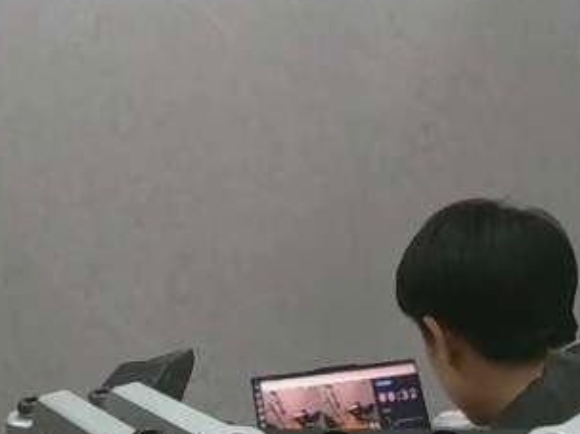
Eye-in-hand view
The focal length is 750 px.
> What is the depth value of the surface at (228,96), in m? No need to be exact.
approx. 1.73 m
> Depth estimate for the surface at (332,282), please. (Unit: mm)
approx. 1716 mm
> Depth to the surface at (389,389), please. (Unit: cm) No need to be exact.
approx. 151 cm
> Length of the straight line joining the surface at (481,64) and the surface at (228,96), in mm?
approx. 637 mm
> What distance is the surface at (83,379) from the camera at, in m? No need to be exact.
approx. 1.61 m
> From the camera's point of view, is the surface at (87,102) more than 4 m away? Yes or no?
no
